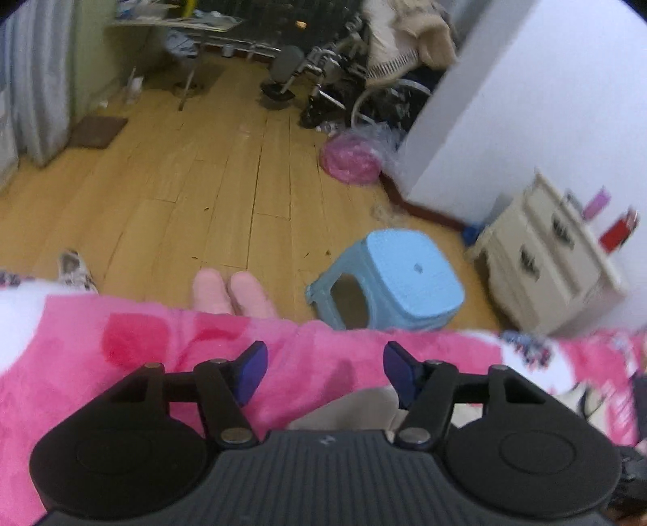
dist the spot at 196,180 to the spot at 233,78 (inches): 47
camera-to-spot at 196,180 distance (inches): 38
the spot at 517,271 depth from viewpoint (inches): 41
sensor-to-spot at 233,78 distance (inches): 64
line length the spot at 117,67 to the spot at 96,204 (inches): 38
